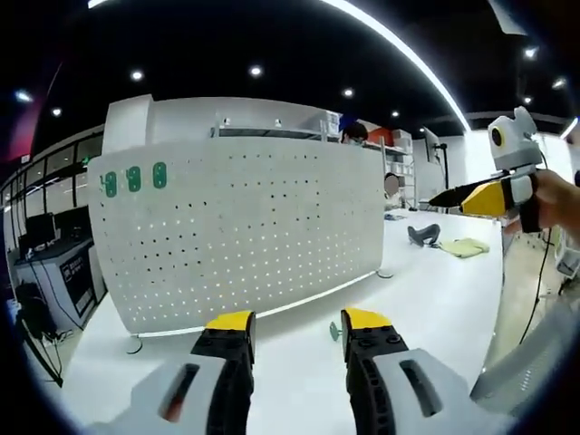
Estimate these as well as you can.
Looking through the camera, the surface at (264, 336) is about 31.7 cm away.
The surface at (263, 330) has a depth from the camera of 33.7 cm.
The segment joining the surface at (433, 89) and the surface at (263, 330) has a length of 440.0 cm.
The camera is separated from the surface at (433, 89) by 228.6 cm.
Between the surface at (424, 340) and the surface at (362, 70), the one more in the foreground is the surface at (424, 340).
